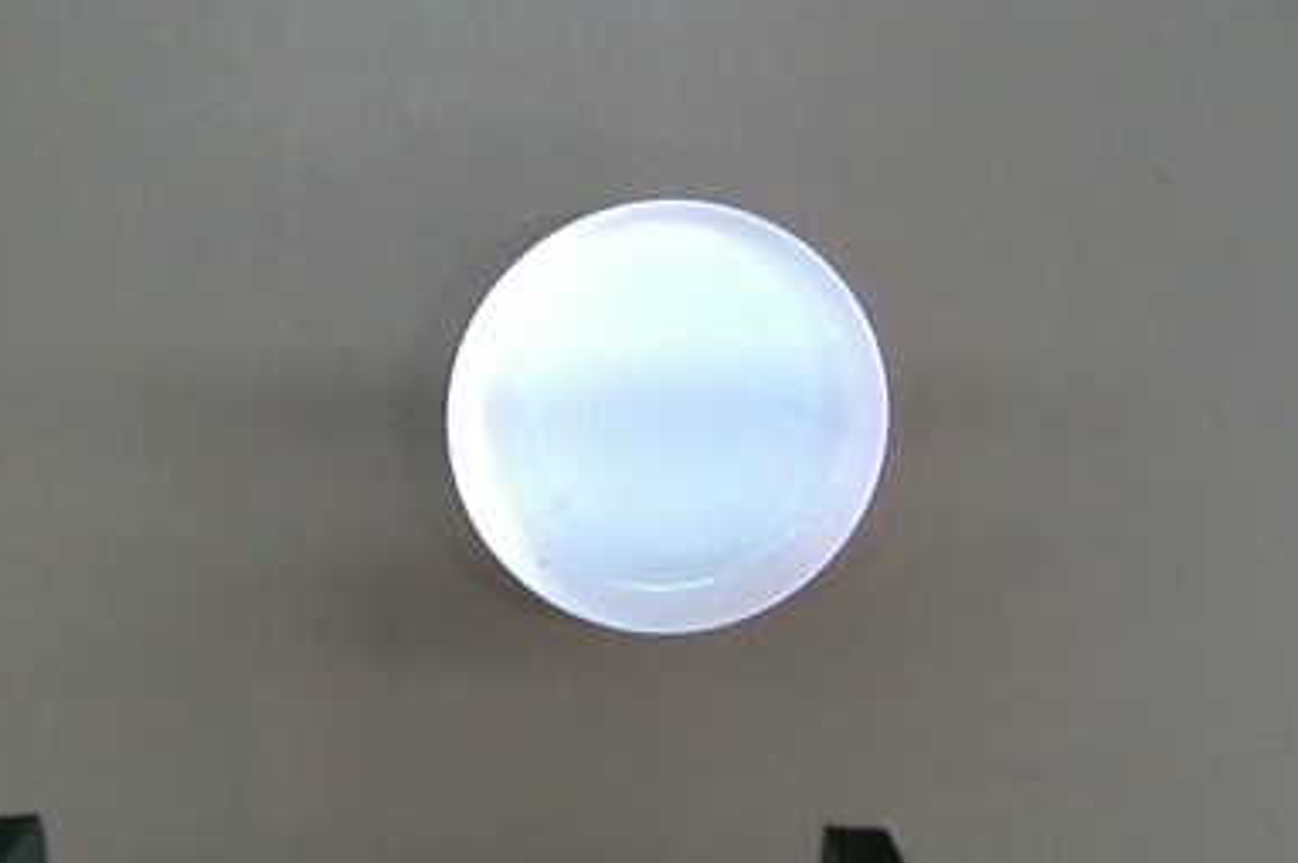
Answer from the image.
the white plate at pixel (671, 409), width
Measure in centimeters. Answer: 18.5cm
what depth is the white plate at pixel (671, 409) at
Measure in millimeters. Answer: 569mm
